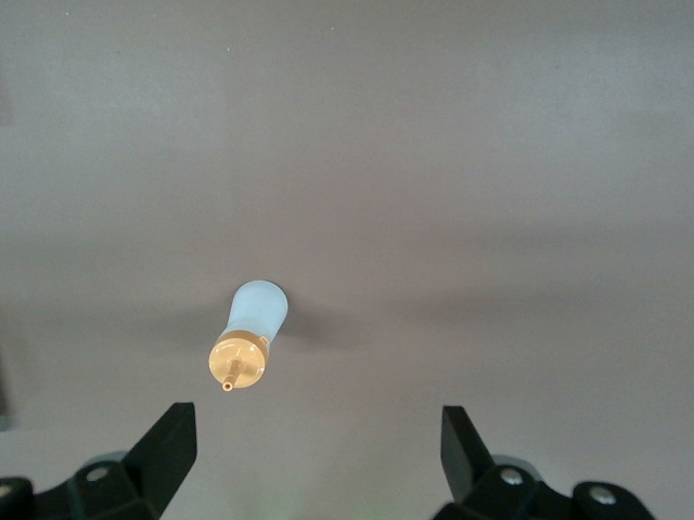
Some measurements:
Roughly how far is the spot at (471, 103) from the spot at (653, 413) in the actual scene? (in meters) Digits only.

0.520

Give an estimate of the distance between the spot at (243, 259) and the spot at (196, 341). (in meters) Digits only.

0.133

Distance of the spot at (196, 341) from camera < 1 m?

Yes

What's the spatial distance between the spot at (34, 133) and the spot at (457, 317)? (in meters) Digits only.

0.562

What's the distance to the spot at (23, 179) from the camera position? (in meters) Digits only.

0.497

